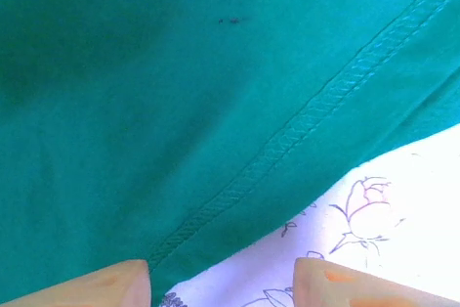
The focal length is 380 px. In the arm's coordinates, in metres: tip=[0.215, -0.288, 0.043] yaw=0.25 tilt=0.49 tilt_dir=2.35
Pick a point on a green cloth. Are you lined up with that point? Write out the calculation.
Green cloth: at (136, 79)
Where the gripper would land: (243, 242)
Gap right in the image ≈ -0.034 m
Gap up in the image ≈ 0.052 m
Image right, in the arm's axes = (cos(yaw), sin(yaw)) = (cos(0.25), sin(0.25)) = (0.969, 0.247)
Image up, in the arm's axes = (-sin(yaw), cos(yaw)) = (-0.247, 0.969)
Move = gap right × image right + gap up × image up = -0.034 × (0.969, 0.247) + 0.052 × (-0.247, 0.969) = (-0.046, 0.042) m
Goal = tip + move = (0.215, -0.288) + (-0.046, 0.042) = (0.169, -0.246) m
Distance to move = √((-0.046)² + 0.042²) = 0.062 m
Lined up (within 0.02 m)? 0.062 ≥ 0.02, so no
